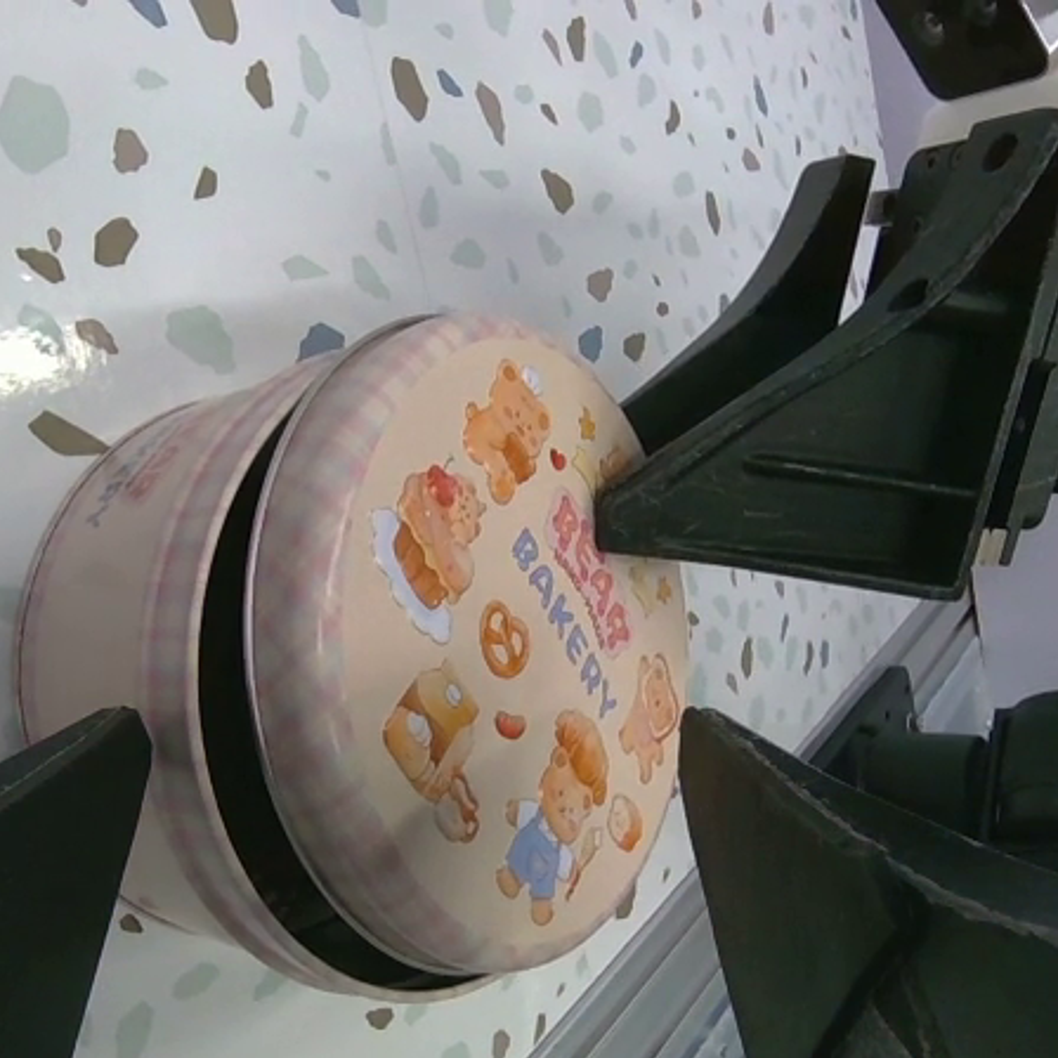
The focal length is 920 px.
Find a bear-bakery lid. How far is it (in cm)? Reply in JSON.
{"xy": [468, 674], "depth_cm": 16.4}
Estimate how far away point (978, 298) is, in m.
0.191
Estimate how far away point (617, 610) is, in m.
0.209
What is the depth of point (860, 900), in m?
0.083
